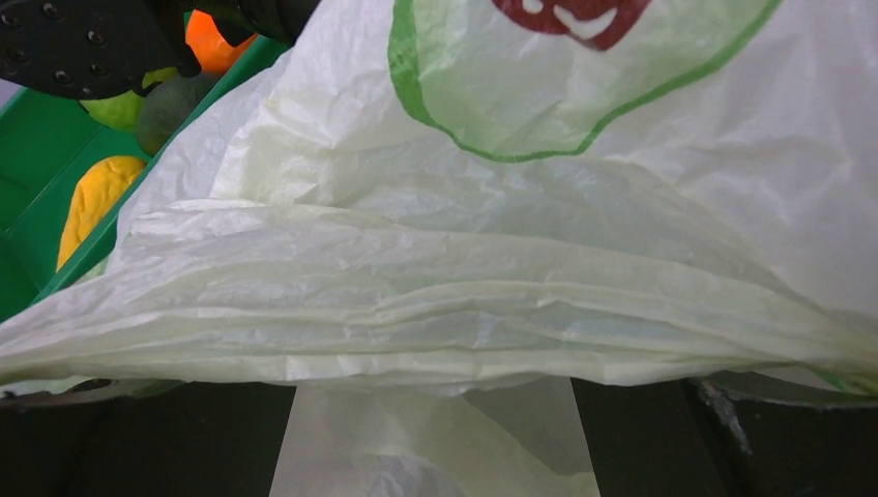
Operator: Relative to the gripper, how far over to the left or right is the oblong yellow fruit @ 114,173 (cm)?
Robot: Left: 23.1 cm
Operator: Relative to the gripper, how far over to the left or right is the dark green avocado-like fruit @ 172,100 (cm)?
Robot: Left: 18.1 cm
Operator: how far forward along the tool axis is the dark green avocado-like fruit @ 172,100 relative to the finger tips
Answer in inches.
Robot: 7.5 in
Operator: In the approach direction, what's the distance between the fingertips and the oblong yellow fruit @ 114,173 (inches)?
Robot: 6.4 in
